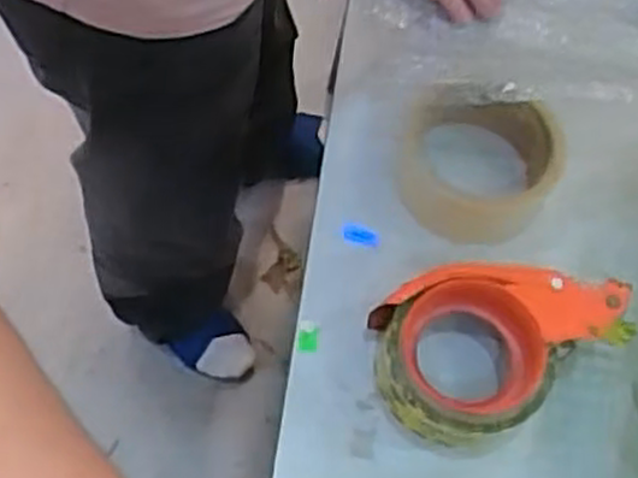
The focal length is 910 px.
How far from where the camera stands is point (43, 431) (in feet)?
0.869

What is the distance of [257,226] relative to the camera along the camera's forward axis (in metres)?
1.379

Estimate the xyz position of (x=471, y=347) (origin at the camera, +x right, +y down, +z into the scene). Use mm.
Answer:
(94, 68, 578)

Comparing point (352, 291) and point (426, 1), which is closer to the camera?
point (352, 291)

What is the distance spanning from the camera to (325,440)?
54.3 cm

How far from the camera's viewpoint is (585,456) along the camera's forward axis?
0.557 meters

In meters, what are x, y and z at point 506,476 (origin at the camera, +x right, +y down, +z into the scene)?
(0.108, 0.139, 0.540)

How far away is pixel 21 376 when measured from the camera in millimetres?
276

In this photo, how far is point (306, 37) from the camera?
1.586 m

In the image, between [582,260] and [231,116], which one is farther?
[231,116]

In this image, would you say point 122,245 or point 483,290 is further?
point 122,245

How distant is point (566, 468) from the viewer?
0.550 m

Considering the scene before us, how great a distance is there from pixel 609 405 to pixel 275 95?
0.719m

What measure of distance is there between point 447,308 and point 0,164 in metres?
1.002

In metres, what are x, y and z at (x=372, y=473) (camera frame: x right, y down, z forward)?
(0.031, 0.139, 0.539)

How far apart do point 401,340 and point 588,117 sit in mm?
220

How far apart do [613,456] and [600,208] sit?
16.6 centimetres

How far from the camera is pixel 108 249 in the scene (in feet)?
3.236

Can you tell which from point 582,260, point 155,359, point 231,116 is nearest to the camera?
point 582,260

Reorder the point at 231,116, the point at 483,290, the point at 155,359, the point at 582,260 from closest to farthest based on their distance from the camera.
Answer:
the point at 483,290, the point at 582,260, the point at 231,116, the point at 155,359

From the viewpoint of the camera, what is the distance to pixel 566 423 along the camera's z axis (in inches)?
22.28

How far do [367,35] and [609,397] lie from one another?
0.296 metres

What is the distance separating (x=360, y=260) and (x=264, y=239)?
2.597 ft
